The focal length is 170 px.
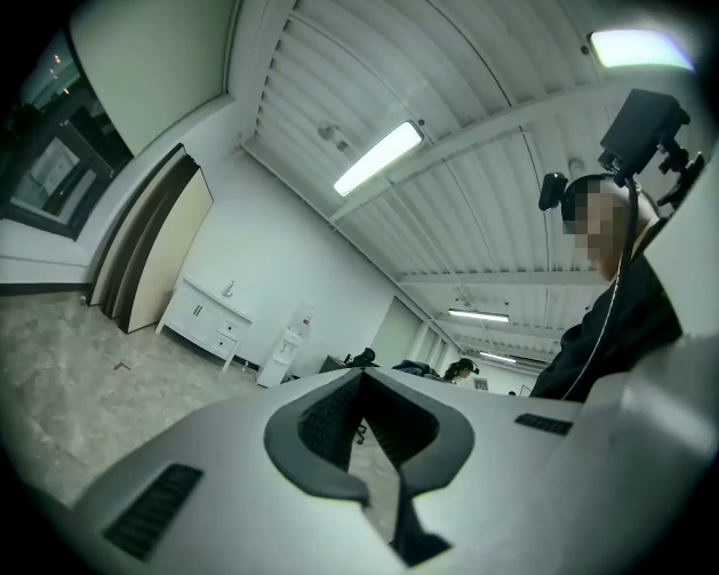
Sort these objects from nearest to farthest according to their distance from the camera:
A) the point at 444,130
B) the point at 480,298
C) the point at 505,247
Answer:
the point at 444,130, the point at 505,247, the point at 480,298

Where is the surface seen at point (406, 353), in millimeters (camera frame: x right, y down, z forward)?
(1283, 1829, 4532)

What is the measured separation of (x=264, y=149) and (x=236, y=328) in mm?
2784

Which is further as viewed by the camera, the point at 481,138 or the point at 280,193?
the point at 280,193

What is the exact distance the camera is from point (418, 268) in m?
3.320

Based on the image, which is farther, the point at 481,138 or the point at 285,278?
the point at 285,278

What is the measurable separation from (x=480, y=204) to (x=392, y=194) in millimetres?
1067

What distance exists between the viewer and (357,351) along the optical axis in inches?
139.03

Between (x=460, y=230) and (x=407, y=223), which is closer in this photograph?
(x=460, y=230)

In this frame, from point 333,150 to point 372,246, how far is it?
192.2cm

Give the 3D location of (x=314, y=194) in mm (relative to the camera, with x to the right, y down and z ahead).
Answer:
(-765, -1586, 2711)

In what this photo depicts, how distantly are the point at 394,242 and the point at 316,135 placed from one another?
6.751 ft

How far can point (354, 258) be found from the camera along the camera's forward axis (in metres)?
3.459

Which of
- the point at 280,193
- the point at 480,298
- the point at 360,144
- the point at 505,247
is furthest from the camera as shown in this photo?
the point at 480,298

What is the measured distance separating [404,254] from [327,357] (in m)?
2.395

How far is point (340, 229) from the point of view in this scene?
3.034 m

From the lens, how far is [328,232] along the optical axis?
311.7 centimetres

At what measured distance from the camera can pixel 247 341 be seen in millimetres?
2366

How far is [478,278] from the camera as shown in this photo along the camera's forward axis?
7.996 ft

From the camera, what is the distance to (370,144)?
5.100 feet

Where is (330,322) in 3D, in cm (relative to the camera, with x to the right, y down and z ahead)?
(-53.1, 66.2, 317.8)

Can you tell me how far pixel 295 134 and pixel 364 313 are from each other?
3.309 metres

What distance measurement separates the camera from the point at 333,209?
291.4 centimetres
